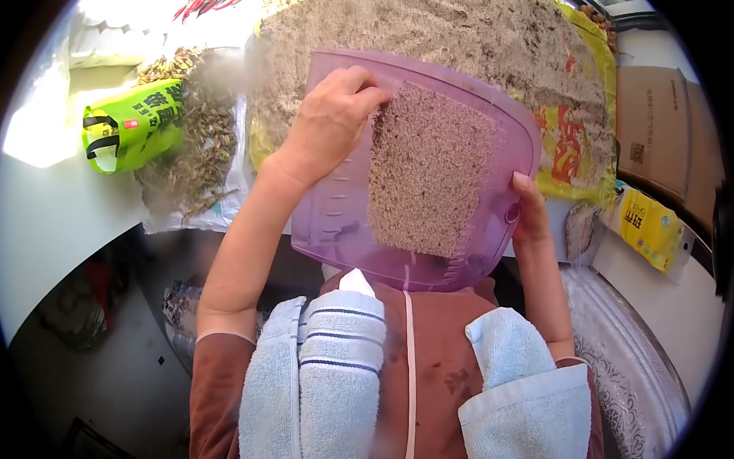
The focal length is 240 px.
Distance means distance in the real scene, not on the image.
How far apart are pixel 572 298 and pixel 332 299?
2.324 ft

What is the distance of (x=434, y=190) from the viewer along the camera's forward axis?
0.908 feet

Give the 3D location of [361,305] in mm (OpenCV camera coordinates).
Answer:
(-4, 60, 188)

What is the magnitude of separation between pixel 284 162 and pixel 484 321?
8.65 inches

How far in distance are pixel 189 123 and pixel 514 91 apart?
0.768 metres

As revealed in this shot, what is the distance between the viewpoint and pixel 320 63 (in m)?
0.223

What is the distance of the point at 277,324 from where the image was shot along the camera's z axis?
210 mm

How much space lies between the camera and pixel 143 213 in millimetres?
549

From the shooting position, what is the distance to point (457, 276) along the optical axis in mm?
268

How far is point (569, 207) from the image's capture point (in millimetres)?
492

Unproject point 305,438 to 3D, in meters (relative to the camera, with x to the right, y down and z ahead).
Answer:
(-0.037, 0.127, 0.103)

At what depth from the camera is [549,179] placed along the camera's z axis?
473mm

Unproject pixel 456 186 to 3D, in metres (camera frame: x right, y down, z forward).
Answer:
(0.105, -0.051, 0.268)

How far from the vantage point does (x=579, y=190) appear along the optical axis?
1.553ft

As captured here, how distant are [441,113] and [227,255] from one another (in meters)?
0.276

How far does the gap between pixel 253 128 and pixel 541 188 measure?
0.685 m

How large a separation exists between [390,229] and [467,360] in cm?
19.4

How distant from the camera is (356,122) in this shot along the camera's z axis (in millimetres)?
190
